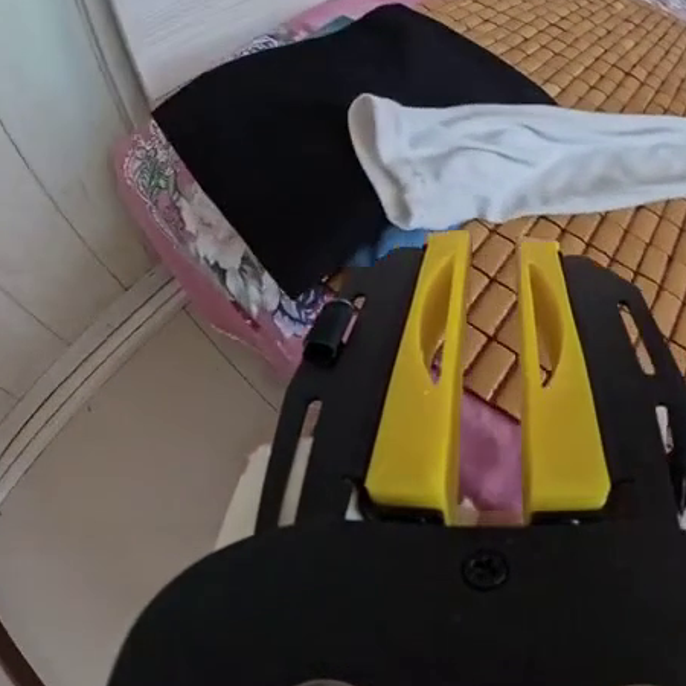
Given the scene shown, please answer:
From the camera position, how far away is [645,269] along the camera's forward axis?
315mm

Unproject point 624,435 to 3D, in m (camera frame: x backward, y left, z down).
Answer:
(-0.063, -0.046, 0.018)

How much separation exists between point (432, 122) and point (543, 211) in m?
0.134

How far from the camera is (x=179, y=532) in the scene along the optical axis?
0.863 m

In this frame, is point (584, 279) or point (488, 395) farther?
point (488, 395)

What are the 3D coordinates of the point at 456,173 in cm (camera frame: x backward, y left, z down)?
(-30.0, -8.2, -12.7)

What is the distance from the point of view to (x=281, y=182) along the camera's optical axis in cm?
32.4

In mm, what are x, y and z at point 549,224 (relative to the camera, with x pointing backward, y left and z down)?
(-346, -183, -103)

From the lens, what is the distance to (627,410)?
0.215 feet

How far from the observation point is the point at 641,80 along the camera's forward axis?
1.382 ft

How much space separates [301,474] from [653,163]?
1.575ft

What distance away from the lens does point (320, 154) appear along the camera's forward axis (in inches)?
12.84

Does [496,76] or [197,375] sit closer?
[496,76]

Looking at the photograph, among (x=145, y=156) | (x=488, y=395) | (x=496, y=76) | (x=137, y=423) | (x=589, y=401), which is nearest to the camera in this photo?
(x=589, y=401)

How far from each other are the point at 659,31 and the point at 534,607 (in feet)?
2.941

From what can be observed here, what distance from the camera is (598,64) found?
43.8 cm

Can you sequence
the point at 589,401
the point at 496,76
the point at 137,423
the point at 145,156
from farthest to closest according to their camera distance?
1. the point at 137,423
2. the point at 145,156
3. the point at 496,76
4. the point at 589,401

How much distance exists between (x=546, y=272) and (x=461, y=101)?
33.2 centimetres

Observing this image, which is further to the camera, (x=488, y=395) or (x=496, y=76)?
(x=496, y=76)

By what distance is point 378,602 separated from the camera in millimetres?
54

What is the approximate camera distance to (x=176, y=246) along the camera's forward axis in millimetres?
487

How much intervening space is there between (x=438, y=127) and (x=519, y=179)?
0.096 m

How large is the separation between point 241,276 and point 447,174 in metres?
0.206
